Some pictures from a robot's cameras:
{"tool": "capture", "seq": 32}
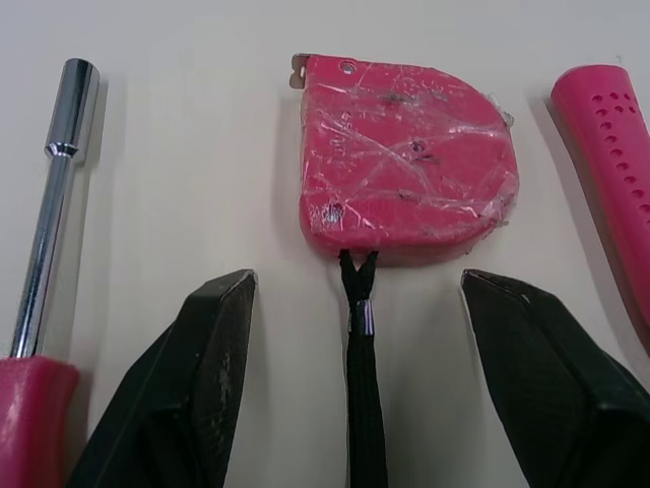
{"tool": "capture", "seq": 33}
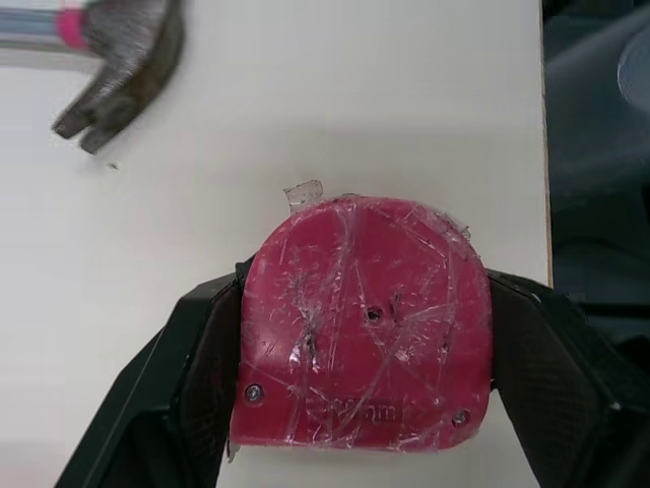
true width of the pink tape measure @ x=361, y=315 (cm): 5.4
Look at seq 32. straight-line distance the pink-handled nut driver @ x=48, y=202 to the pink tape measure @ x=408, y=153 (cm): 9.4
